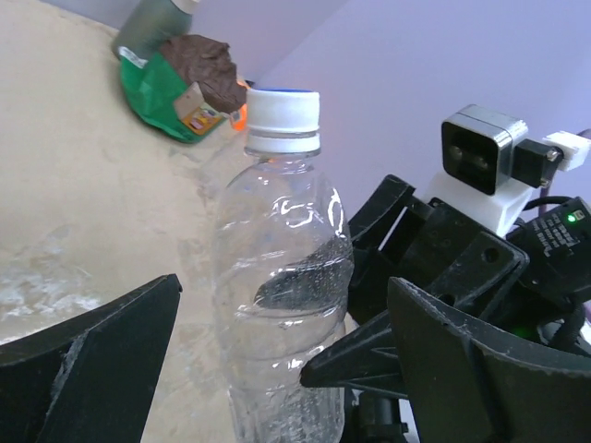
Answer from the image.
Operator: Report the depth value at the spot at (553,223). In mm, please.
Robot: Approx. 239mm
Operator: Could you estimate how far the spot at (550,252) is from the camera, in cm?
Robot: Approx. 23.7cm
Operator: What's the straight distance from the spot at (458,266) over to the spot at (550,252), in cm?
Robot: Approx. 9.7cm
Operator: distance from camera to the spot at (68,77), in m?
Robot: Approx. 0.511m
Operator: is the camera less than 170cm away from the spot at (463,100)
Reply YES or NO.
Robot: YES
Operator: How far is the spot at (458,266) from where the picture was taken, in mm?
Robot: Approx. 187mm
